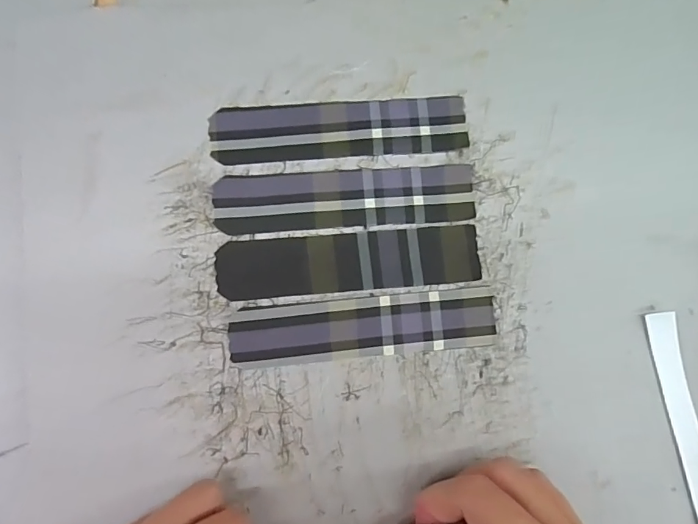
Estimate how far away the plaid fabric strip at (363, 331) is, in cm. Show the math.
Edges: (229, 341), (493, 314)
Real size: about 14.2 cm
Size in pixels = sqrt((493 - 229)^2 + (341 - 314)^2) = 265 px
Focal length: about 460 px
Distance = focal length * real size / size in pixels = 460 * 14.2 / 265 = 24.6 cm
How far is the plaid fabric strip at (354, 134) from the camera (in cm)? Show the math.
Edges: (209, 138), (464, 123)
Real size: about 14.3 cm
Size in pixels = sqrt((464 - 209)^2 + (138 - 123)^2) = 255 px
Distance = focal length * real size / size in pixels = 460 * 14.3 / 255 = 25.8 cm
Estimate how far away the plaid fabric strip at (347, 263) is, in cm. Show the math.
Edges: (215, 273), (476, 251)
Real size: about 14.2 cm
Size in pixels = sqrt((476 - 215)^2 + (273 - 251)^2) = 262 px
Distance = focal length * real size / size in pixels = 460 * 14.2 / 262 = 24.9 cm
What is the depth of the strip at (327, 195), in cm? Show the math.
Edges: (213, 206), (471, 191)
Real size: about 14.1 cm
Size in pixels = sqrt((471 - 213)^2 + (206 - 191)^2) = 258 px
Distance = focal length * real size / size in pixels = 460 * 14.1 / 258 = 25.1 cm
